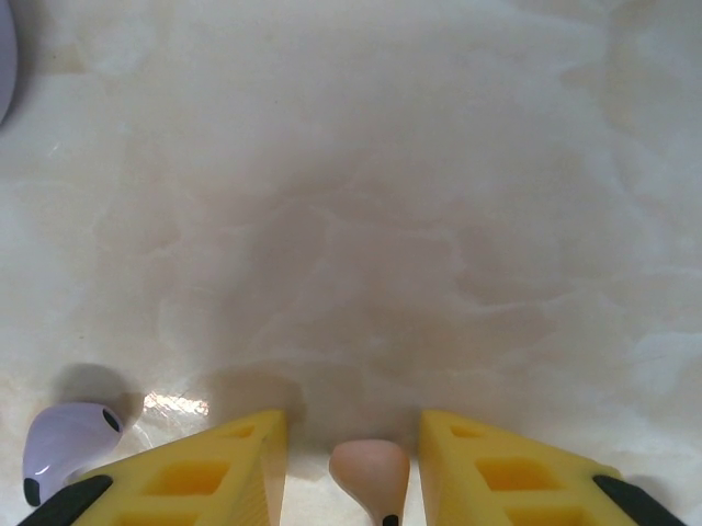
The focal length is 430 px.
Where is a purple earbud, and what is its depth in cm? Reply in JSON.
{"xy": [64, 441], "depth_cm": 8.2}
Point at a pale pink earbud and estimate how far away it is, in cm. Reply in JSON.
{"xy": [370, 469], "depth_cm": 8.7}
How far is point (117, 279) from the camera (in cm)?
8.6
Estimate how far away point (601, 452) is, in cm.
9.5
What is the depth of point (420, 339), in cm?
8.9
